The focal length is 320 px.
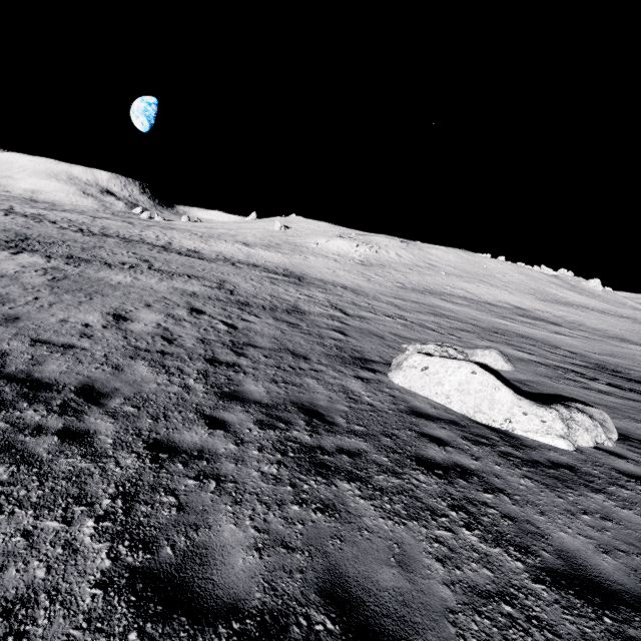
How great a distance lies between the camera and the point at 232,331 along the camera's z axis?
11.8m

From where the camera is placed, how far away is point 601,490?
5289 millimetres

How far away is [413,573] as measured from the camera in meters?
3.17

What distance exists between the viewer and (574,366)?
54.4 ft

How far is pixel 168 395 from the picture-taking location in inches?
247

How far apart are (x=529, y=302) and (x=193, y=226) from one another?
72.7 m

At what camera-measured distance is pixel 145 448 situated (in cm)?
448

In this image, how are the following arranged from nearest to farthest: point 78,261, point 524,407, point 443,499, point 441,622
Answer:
1. point 441,622
2. point 443,499
3. point 524,407
4. point 78,261

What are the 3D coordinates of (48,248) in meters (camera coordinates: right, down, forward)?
(-18.28, -4.81, 21.55)

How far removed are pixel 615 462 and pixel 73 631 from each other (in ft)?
28.8

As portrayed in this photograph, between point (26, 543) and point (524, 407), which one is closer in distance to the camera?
point (26, 543)

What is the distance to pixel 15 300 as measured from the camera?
34.9 feet

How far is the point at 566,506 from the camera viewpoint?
4.69 m

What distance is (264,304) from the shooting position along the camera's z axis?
56.7 ft

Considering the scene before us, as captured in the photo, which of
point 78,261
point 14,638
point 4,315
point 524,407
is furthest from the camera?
point 78,261

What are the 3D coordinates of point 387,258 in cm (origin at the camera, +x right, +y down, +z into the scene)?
(1140, -1055, 5488)

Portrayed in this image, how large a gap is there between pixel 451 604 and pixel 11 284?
651 inches

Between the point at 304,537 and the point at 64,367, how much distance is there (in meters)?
6.37

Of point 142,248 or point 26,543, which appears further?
point 142,248

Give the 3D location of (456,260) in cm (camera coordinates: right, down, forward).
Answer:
(2673, -1174, 6312)

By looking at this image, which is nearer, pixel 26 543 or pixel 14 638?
pixel 14 638

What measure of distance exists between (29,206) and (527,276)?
316 feet

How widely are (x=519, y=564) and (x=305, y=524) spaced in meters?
2.36
